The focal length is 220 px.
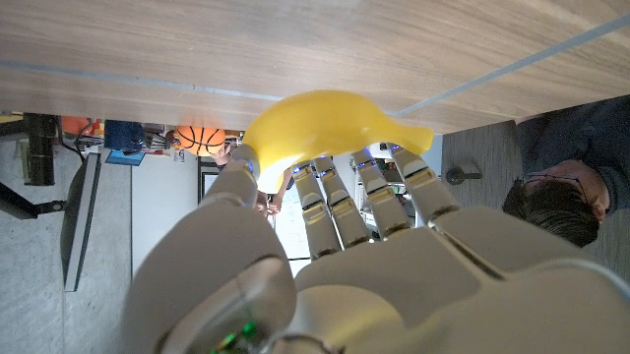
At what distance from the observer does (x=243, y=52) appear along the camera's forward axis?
0.716ft

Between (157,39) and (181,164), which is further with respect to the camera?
(181,164)

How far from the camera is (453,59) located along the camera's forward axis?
0.727 ft

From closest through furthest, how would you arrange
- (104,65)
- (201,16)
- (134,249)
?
(201,16)
(104,65)
(134,249)

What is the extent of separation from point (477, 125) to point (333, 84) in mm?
364

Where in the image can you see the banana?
(330,128)

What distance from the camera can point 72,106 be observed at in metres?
0.405

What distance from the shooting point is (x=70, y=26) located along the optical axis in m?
0.186

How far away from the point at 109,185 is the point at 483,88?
89.41 inches

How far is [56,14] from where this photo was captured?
0.174m

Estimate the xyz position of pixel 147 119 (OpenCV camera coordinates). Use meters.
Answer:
(-0.377, -0.141, 0.487)

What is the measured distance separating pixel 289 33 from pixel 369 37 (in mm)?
70

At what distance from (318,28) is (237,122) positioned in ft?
1.186

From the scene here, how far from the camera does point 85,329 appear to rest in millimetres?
1415

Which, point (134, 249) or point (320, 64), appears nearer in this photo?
point (320, 64)

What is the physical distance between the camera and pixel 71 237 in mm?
625

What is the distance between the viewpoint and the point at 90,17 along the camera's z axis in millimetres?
175

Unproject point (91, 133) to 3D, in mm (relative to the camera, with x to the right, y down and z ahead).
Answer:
(-722, -162, 700)
